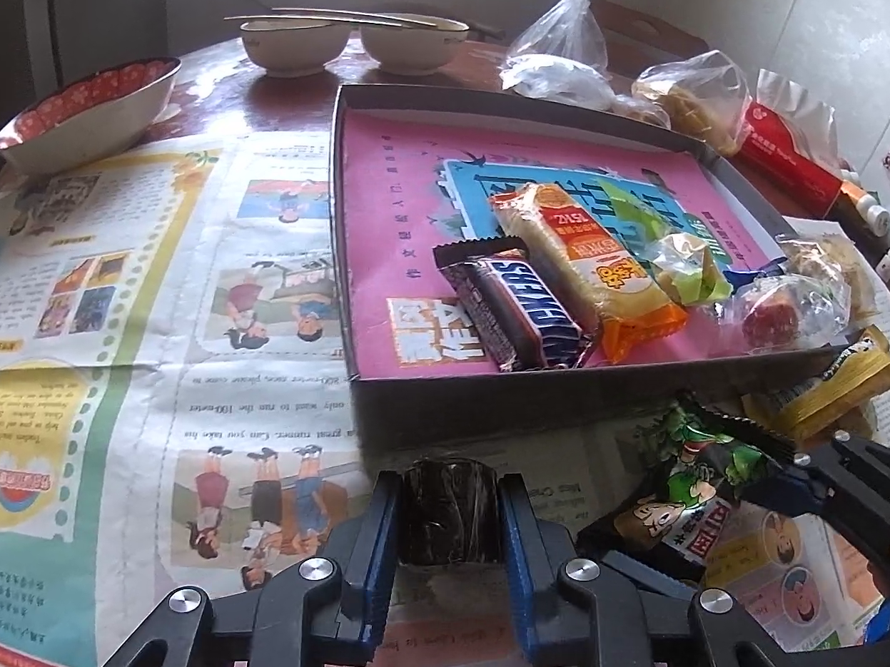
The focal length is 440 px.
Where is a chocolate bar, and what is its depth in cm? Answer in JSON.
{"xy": [528, 329], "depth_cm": 14.1}
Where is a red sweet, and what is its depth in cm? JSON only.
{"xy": [770, 323], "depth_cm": 16.2}
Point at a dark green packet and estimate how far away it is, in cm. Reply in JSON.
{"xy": [699, 458], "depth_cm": 11.9}
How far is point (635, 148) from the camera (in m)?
0.302
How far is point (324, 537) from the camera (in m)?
0.117
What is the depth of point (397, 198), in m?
0.204
